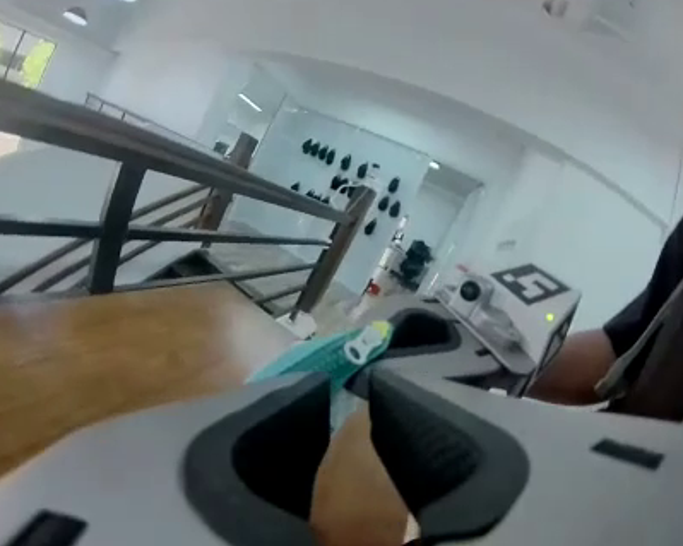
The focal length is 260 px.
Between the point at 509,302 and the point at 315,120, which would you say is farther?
the point at 315,120

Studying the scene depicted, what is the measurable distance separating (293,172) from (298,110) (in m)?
1.19

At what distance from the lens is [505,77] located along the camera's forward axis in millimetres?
1396

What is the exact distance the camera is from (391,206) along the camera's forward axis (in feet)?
12.04

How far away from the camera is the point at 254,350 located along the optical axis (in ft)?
1.62

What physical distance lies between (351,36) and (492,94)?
132.6 cm

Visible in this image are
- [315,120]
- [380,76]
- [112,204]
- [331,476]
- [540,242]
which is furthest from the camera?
[315,120]

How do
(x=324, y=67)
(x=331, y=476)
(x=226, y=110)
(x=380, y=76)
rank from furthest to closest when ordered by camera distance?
(x=226, y=110)
(x=324, y=67)
(x=380, y=76)
(x=331, y=476)

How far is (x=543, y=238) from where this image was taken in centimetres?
146.9

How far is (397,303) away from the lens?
0.714 ft

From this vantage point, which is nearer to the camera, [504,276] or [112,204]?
[504,276]

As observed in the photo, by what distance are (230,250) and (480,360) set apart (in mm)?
3211

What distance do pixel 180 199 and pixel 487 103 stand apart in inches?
104.25

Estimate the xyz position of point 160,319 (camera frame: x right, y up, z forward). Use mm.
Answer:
(-331, -91, 418)

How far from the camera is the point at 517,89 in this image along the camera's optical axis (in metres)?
1.39

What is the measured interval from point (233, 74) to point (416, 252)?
480.8 cm

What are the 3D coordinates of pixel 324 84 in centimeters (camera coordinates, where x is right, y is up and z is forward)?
(-26.6, 274.9, 317.5)

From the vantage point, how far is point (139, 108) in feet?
9.70

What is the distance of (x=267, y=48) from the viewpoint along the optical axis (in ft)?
6.55

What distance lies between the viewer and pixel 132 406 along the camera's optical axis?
0.839 feet

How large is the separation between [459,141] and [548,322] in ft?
12.40

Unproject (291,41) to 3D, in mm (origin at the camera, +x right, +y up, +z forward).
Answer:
(-504, 2236, 1906)

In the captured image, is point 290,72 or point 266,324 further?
point 290,72
